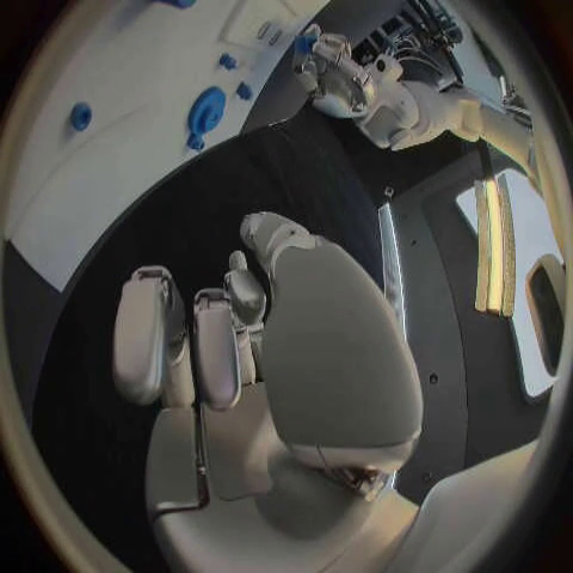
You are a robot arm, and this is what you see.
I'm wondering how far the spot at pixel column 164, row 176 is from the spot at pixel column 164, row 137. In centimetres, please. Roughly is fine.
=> My estimate is 6 centimetres.
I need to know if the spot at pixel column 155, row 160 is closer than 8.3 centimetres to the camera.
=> No.
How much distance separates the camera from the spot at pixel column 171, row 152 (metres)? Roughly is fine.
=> Approximately 0.16 metres.
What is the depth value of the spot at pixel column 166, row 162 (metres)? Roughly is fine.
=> The depth is 0.17 metres.
